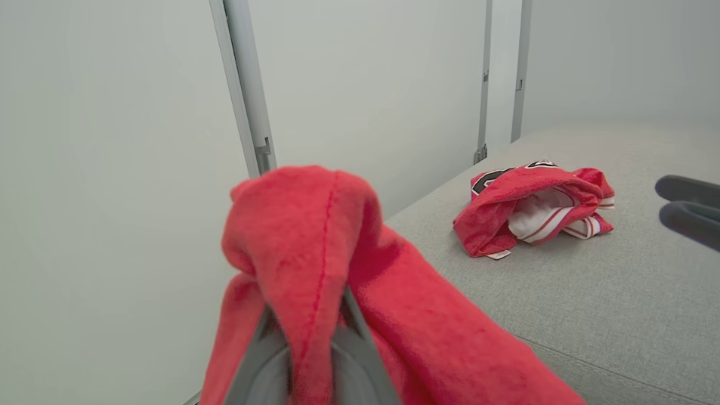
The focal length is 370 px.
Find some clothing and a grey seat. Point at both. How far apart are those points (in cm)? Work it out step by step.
Clothing: pixel (536, 200), depth ≈ 46.2 cm
Grey seat: pixel (661, 329), depth ≈ 34.2 cm
Gap in the image plane ≈ 15.0 cm
Depth gap = 46.2 − 34.2 = 12.0 cm
Straight-line distance = √(gap in the image plane² + depth gap²) = √(15.0² + 12.0²) = 19.2 cm
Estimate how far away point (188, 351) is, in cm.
69.5
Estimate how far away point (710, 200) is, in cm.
15.1
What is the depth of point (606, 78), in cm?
111.0
